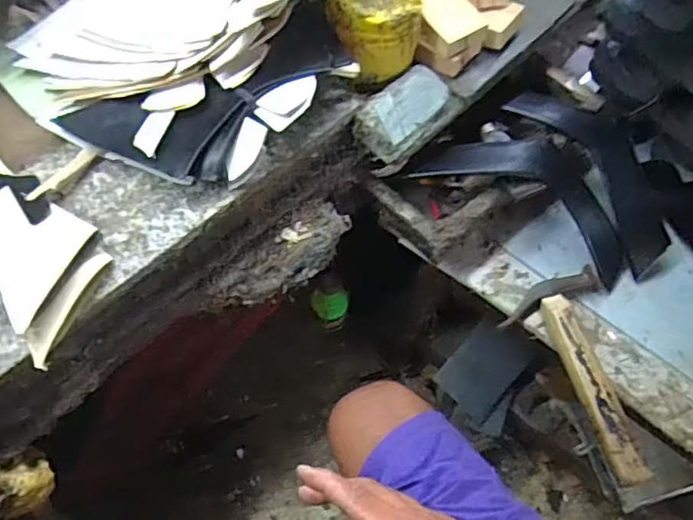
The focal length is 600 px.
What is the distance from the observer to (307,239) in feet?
2.023

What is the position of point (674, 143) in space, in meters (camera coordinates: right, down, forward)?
(0.398, -0.141, 0.724)

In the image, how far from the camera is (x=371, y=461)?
2.033ft

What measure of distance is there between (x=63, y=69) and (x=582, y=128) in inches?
22.24

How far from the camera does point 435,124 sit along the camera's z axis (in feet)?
2.082

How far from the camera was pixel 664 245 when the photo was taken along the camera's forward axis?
27.91 inches

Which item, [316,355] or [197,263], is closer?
[197,263]

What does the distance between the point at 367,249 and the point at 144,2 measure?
0.661 m

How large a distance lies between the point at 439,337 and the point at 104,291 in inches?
23.35

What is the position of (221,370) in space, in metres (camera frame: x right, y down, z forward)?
(-0.228, 0.202, 1.094)

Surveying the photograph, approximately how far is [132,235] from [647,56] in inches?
23.43

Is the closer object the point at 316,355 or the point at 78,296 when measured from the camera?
the point at 78,296

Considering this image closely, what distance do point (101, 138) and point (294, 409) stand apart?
27.76 inches

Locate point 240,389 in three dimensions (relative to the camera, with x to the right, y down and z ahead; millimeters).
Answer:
(-195, 238, 1096)

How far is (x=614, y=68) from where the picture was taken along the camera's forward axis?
75.1 centimetres

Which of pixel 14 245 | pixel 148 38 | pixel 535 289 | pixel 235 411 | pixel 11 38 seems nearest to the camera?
pixel 14 245

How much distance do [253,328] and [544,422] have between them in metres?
0.535

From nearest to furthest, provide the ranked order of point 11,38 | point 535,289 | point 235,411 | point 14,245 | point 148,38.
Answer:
point 14,245
point 148,38
point 11,38
point 535,289
point 235,411

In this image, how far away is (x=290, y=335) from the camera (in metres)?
1.136

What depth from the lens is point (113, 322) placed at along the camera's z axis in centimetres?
54.4

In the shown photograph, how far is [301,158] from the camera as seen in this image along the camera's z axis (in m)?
0.583

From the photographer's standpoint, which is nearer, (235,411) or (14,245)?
(14,245)

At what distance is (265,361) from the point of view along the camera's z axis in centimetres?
111.2
